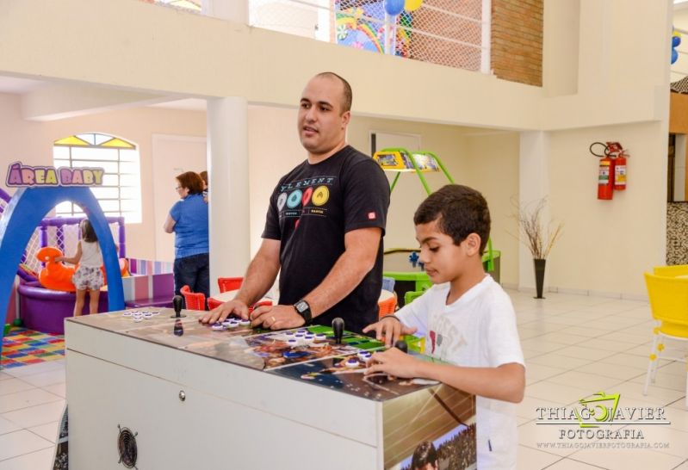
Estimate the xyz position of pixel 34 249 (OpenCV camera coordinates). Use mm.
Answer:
(-3955, 182, 8531)

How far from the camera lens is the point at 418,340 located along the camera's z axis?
3.56 m

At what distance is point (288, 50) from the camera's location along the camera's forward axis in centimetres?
638

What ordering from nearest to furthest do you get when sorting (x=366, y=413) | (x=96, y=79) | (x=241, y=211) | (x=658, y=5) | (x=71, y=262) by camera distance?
1. (x=366, y=413)
2. (x=96, y=79)
3. (x=241, y=211)
4. (x=71, y=262)
5. (x=658, y=5)

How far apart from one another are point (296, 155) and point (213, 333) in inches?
317

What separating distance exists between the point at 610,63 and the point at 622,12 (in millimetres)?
714

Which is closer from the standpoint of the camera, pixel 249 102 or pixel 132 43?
pixel 132 43

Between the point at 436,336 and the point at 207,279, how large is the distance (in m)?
5.11

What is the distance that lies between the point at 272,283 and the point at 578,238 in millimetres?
8355

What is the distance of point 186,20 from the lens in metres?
5.53

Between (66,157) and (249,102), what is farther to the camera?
(66,157)

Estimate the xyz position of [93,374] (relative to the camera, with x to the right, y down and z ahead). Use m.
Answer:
(-0.82, 0.45, 2.18)

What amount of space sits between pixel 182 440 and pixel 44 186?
487 cm

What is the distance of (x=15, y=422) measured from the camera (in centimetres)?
449

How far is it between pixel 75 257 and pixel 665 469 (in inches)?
231

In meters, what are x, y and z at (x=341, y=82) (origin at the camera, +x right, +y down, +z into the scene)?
(-0.01, -0.53, 2.33)

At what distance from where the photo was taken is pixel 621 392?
496 centimetres

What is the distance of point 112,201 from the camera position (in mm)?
9914

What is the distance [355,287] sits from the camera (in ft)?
7.32

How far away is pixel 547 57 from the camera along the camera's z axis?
419 inches

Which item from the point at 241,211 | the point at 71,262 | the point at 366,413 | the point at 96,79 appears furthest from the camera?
the point at 71,262

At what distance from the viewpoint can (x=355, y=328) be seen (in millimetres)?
2322

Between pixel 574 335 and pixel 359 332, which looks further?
pixel 574 335
